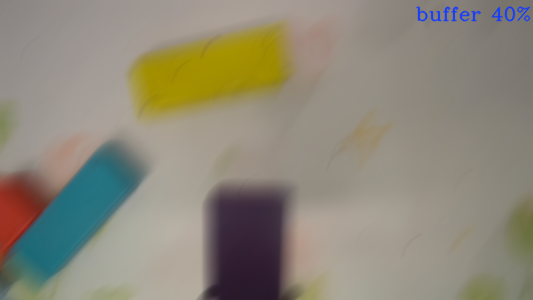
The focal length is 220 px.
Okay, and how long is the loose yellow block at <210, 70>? 0.088 m, roughly.
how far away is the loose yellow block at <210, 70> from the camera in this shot About 0.128 m.
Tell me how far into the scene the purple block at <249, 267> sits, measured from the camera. Depth: 0.082 m.
